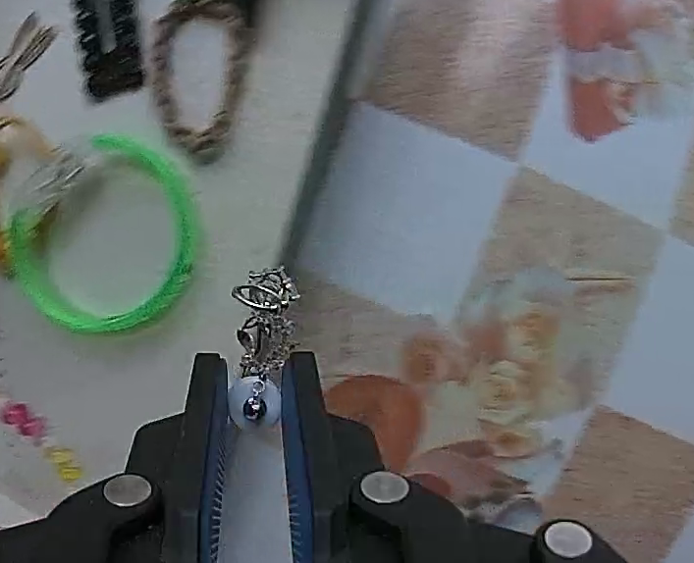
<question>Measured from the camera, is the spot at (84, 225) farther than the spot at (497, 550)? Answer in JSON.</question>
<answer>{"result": true}</answer>
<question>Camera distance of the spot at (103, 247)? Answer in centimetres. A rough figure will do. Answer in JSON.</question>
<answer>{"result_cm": 23}</answer>
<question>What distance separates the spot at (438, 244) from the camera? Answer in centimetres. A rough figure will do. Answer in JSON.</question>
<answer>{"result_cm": 22}</answer>
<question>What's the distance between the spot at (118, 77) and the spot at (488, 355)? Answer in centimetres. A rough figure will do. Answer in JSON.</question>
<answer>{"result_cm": 18}</answer>
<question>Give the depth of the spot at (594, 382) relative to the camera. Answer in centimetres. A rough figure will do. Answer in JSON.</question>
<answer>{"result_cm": 21}</answer>
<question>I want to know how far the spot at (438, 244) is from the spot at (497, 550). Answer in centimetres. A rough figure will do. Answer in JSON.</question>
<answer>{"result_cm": 15}</answer>
